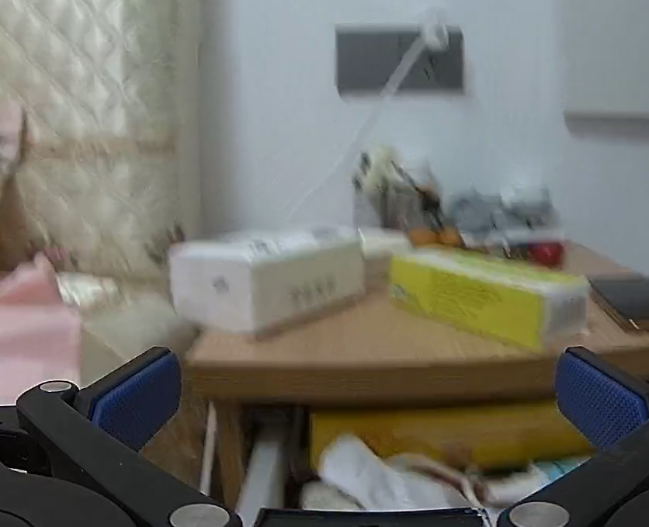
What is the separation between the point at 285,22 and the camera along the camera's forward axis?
73.6cm

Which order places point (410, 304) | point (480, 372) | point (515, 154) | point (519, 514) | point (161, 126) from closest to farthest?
point (519, 514) < point (480, 372) < point (410, 304) < point (161, 126) < point (515, 154)

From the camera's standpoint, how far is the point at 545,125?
744mm

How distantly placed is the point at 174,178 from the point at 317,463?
41.0 cm

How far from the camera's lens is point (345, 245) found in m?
0.465

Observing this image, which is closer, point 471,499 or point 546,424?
point 471,499

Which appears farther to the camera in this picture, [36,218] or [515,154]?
[515,154]

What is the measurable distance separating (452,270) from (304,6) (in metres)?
0.492

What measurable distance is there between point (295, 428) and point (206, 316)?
0.104 metres

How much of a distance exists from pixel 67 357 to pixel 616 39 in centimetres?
76.8

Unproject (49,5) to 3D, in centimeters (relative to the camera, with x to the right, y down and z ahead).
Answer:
(-35.6, -31.4, 62.1)

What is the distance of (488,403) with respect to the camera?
406 millimetres

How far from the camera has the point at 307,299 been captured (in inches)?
16.92

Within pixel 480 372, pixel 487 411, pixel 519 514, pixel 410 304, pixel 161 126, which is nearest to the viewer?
pixel 519 514

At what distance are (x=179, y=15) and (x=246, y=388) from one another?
503mm

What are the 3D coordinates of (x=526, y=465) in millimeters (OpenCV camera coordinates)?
(151, 158, 408)

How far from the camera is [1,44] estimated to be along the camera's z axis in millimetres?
626

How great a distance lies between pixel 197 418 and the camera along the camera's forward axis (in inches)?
23.37

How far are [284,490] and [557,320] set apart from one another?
22.0 cm

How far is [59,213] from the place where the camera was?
2.157ft

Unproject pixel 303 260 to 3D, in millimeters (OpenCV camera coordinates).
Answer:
(-16, -2, 423)

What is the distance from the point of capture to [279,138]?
2.526 ft

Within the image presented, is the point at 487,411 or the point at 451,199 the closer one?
the point at 487,411
